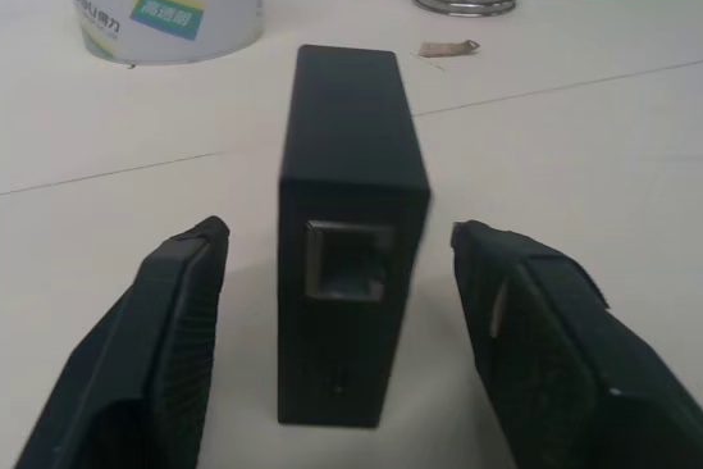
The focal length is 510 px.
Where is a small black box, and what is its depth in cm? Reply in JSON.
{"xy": [348, 206], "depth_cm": 6.9}
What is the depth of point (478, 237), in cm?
9.2
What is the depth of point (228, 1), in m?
0.248
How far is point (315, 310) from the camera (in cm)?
7.8
